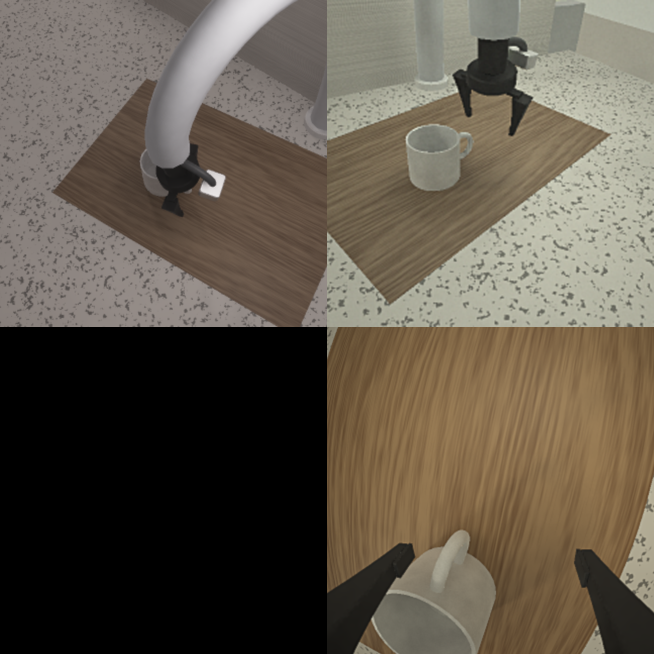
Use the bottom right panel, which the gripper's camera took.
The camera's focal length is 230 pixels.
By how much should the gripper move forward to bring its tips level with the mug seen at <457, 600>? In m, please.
0.017 meters

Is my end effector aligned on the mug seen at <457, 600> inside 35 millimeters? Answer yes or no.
no

